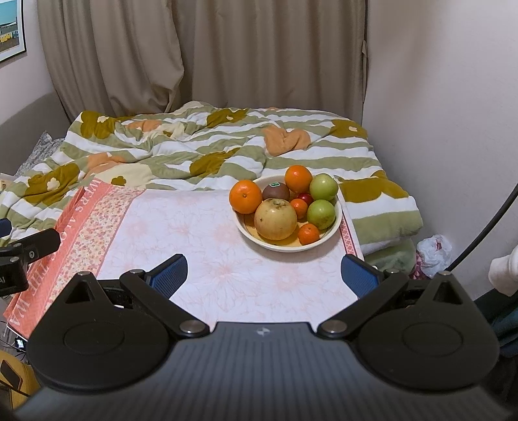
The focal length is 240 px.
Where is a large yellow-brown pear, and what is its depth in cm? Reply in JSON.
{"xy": [275, 219], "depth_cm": 38.5}
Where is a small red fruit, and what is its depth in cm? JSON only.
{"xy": [305, 197], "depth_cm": 46.4}
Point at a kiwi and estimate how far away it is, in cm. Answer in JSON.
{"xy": [276, 192], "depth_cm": 45.8}
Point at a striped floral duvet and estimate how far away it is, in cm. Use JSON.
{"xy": [194, 146], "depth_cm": 107.1}
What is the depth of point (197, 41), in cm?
116.6
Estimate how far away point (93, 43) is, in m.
1.021
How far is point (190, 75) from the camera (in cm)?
132.6
